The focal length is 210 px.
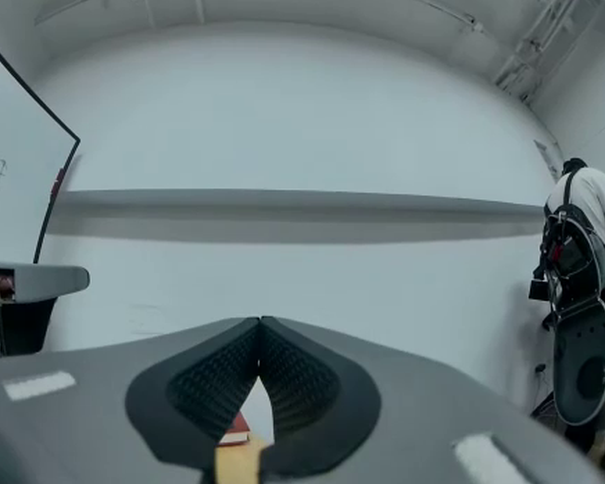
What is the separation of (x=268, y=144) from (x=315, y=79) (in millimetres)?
557

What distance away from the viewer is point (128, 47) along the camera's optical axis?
0.793 meters

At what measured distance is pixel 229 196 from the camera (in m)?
0.710

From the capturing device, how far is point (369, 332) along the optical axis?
2.582 ft

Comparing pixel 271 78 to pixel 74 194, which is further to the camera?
pixel 271 78

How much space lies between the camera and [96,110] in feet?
2.029

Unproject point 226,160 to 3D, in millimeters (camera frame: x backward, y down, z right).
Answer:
(-685, -297, -270)

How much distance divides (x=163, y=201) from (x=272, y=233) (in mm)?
460

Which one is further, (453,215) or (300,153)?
(453,215)

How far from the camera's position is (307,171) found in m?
0.739

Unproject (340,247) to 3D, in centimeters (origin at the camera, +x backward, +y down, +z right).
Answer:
(-85.9, 2.3, 15.4)

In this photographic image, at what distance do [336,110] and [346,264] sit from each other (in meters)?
0.696

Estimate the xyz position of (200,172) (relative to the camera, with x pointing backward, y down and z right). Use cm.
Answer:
(-65.0, -24.3, -35.6)

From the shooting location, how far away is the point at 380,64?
111.5 cm

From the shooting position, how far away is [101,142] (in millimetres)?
587

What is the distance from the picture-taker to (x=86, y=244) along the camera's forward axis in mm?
613

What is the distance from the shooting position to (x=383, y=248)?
2.950 feet

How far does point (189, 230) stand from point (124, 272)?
1.042ft

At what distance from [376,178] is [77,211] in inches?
53.37

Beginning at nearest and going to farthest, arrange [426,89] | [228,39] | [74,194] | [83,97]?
[74,194], [83,97], [228,39], [426,89]

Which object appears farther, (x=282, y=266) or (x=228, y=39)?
(x=228, y=39)

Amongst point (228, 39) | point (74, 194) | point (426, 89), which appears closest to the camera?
point (74, 194)

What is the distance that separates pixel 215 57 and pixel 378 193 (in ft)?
3.848
